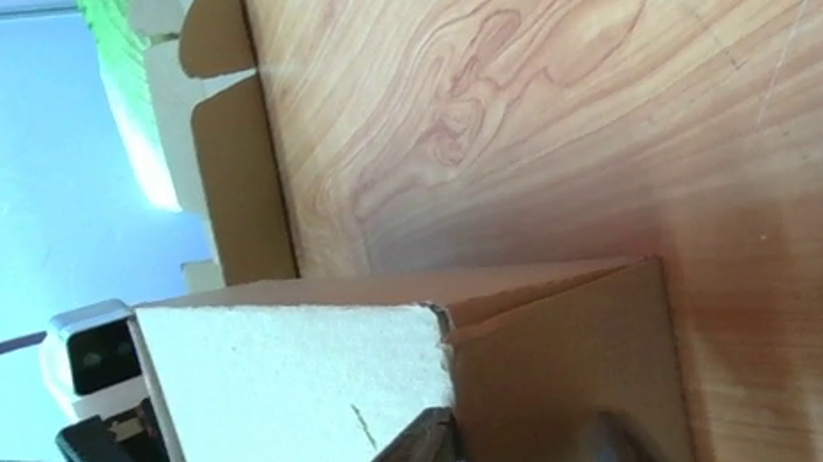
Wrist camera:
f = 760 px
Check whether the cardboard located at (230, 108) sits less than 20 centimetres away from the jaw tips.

No.

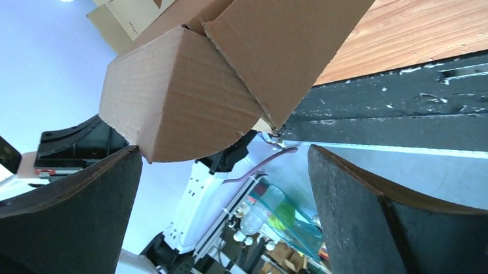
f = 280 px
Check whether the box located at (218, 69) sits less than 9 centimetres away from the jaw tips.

Yes.

